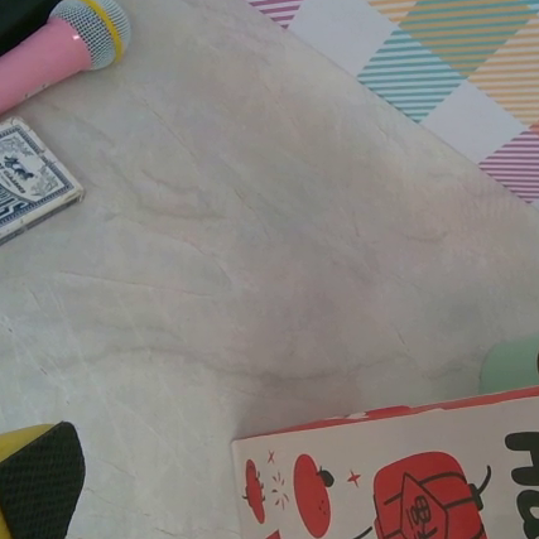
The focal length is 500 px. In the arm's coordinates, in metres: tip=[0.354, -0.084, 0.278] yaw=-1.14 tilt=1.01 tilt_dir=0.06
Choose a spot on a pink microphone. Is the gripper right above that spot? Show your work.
Pink microphone: at (85, 35)
Spot straight below the gripper: (105, 490)
Gap right in the picture ≈ -0.073 m
Gap up in the picture ≈ 0.290 m
Picture right, in the arm's axes = (cos(yaw), sin(yaw)) = (cos(-1.14), sin(-1.14)) = (0.418, -0.909)
Picture up, in the arm's axes = (-sin(yaw), cos(yaw)) = (0.909, 0.418)
Move = gap right × picture right + gap up × picture up = -0.073 × (0.418, -0.909) + 0.290 × (0.909, 0.418) = (0.233, 0.188) m
New position = tip + move = (0.354, -0.084) + (0.233, 0.188) = (0.587, 0.104) m
Distance to move = √(0.233² + 0.188²) = 0.299 m
Lined up (within 0.02 m)? 0.299 ≥ 0.02, so no
